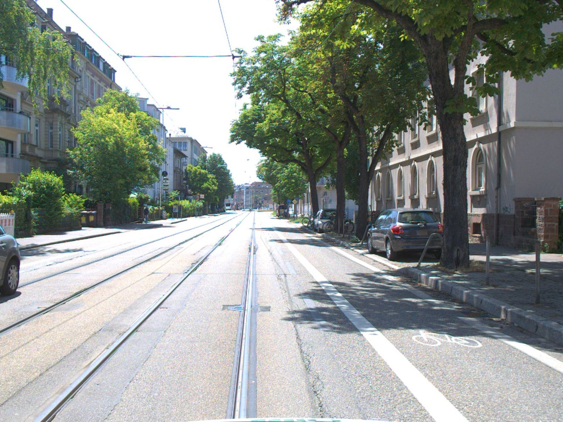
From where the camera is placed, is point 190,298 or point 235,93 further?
point 235,93

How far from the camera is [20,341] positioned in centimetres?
642

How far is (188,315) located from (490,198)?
1665 cm

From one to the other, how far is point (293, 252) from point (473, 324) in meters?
11.3

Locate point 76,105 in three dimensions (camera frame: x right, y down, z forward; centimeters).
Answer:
(-1959, -960, 5380)

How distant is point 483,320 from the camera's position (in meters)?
8.30

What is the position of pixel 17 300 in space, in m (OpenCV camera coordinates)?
(-4.38, 1.42, 9.31)

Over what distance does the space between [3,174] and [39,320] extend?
113 feet

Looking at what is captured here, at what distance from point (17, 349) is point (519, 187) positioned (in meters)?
17.6

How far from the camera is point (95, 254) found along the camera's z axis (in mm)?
18208

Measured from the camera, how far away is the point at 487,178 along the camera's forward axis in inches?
899

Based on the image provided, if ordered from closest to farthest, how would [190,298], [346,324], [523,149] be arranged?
[346,324] < [190,298] < [523,149]

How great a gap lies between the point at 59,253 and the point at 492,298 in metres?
14.5

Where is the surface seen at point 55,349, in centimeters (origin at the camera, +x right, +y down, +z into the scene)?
(-244, 143, 609)

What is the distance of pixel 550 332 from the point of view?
7.49 meters

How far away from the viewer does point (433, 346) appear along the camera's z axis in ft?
21.2

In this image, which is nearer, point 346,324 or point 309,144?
point 346,324

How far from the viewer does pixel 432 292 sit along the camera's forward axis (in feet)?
35.5

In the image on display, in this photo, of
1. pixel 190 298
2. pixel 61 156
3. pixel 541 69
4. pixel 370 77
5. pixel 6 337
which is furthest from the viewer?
pixel 61 156

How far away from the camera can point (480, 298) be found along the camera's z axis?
32.0 ft

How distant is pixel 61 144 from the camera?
4772 centimetres

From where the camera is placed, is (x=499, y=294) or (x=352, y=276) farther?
(x=352, y=276)

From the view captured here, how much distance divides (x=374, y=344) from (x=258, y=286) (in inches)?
184
